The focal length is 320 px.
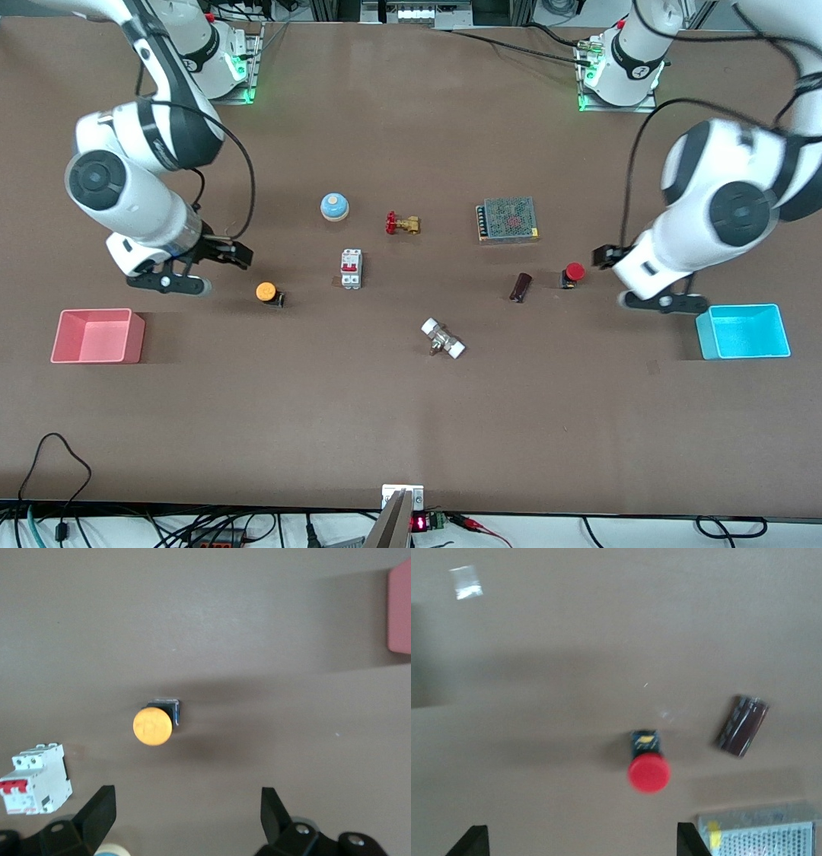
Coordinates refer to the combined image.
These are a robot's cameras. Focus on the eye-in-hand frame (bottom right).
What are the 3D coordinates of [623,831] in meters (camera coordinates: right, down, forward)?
(0.008, 0.163, 0.397)

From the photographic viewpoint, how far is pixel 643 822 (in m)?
0.39

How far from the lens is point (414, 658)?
340 millimetres

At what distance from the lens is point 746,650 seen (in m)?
0.34

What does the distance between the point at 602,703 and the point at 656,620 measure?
104mm

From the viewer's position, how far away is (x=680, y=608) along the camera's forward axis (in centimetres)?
32.7

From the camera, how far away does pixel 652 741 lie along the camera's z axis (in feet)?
1.06

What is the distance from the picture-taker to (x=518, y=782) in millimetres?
379

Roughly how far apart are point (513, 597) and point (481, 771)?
20.6 centimetres

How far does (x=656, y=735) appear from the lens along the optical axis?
0.34 metres

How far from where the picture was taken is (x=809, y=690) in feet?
1.14

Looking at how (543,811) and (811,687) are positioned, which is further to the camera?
(543,811)

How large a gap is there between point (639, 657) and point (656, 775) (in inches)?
4.89

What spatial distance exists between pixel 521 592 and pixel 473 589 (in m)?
0.05

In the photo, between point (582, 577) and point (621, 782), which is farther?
point (621, 782)

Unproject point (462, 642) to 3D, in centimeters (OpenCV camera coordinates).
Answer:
(-16.5, -6.3, 33.6)

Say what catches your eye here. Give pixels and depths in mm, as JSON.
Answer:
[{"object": "red button", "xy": [649, 772], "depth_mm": 291}]
